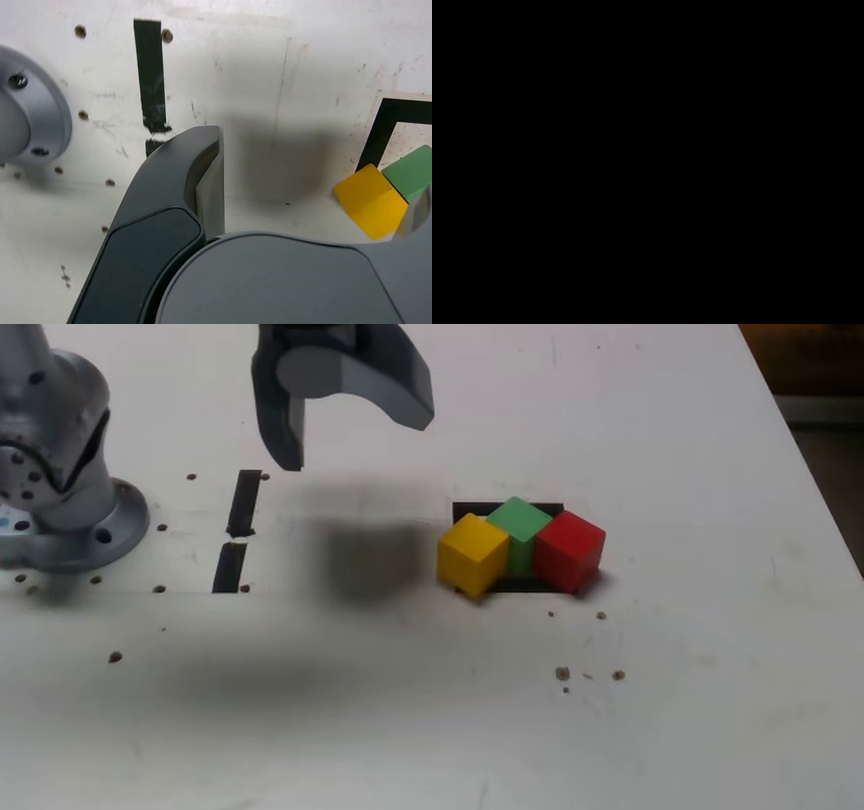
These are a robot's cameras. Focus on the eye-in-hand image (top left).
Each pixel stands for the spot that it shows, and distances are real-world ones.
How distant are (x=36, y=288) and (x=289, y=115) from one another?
0.402 metres

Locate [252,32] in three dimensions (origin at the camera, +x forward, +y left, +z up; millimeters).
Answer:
(182, -27, 90)

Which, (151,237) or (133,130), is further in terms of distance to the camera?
(133,130)

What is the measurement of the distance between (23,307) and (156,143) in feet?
1.204

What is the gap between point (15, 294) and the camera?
371 mm

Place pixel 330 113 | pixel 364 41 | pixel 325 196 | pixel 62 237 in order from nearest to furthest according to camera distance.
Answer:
pixel 364 41 → pixel 330 113 → pixel 325 196 → pixel 62 237

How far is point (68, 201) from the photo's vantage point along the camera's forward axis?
274mm

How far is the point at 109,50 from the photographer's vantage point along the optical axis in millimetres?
194

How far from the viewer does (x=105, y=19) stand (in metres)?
0.183

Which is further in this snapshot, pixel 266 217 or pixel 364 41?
pixel 266 217

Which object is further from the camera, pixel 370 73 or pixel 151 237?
pixel 370 73

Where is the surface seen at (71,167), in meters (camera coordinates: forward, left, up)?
(0.250, 0.136, -0.004)

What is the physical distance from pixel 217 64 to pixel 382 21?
0.113 metres

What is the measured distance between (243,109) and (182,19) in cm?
7.8

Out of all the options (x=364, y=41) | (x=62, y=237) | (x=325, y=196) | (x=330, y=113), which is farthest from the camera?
(x=62, y=237)

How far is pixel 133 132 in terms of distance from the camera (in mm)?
228

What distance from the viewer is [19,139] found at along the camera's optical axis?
217mm

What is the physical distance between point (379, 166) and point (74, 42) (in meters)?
0.266

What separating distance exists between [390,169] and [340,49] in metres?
0.113

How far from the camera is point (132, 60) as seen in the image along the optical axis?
0.646 ft

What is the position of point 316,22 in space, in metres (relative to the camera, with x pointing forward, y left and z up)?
(0.176, -0.069, 0.095)

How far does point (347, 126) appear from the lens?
0.212 metres

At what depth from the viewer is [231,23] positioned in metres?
0.180
